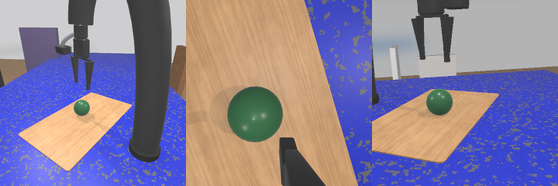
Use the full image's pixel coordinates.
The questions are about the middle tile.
Is the surface at 254,28 at a shallower depth than the surface at 228,110? Yes or no? -> no
How far is the ball at pixel 255,114 from the surface at 233,108 in cm? -> 2.6 cm
Determine the distance from the surface at 228,110 to the surface at 311,153. In cm, please. -> 13.8 cm
depth of the surface at 311,153
In cm, please. -> 26.8 cm
Guess how far the ball at pixel 255,114 is from the lens. In cm, please. -> 19.1 cm
